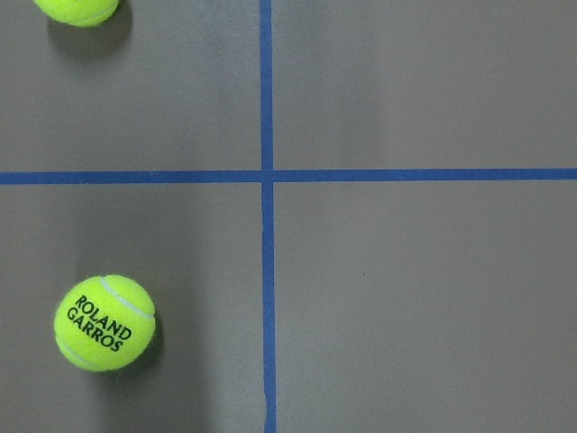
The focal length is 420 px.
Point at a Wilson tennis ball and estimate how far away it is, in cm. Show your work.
Pixel: (105, 324)
Opposite edges: (101, 276), (107, 370)
Span in pixels = √((107 - 101)² + (370 - 276)²) = 94 px
Real span ≈ 6.6 cm
Depth = focal length · real span / span in pixels = 420 · 6.6 / 94 = 29.5 cm
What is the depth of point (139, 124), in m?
0.347
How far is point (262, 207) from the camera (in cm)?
35.4
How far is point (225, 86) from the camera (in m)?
0.352
